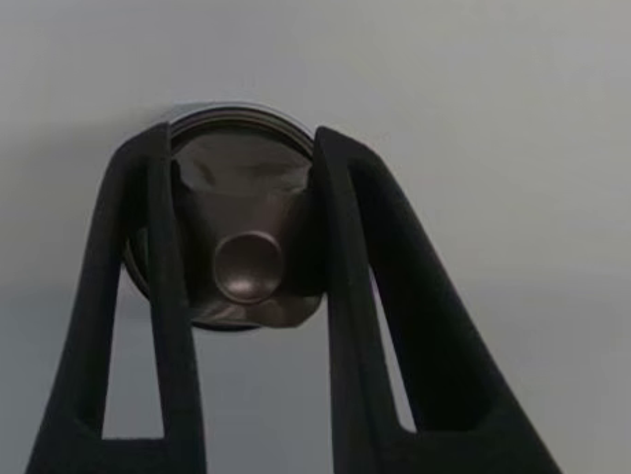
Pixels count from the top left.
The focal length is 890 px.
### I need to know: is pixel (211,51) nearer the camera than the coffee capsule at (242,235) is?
no

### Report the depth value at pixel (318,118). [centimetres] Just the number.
14.3

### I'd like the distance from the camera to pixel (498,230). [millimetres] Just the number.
152

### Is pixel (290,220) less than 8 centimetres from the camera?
no

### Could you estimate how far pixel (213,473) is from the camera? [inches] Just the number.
6.1

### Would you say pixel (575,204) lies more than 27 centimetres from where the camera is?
no

